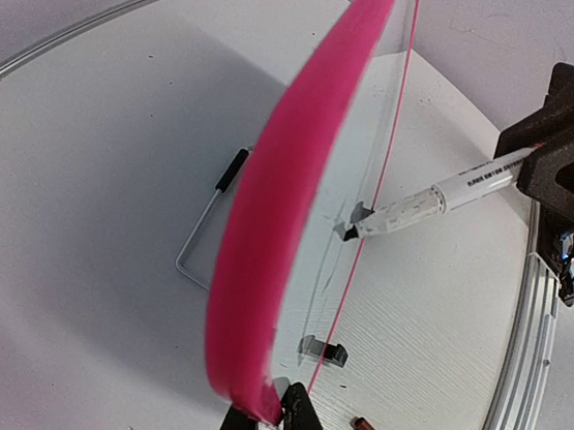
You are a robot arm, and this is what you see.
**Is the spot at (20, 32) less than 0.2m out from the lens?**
No.

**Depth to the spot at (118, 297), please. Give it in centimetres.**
It's roughly 25.9cm from the lens.

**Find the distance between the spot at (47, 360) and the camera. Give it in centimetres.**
Depth: 21.4cm.

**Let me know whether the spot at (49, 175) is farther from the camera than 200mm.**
Yes.

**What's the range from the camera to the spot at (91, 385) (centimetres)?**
Estimated at 22.1cm.

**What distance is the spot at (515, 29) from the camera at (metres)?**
Looks like 0.513m.

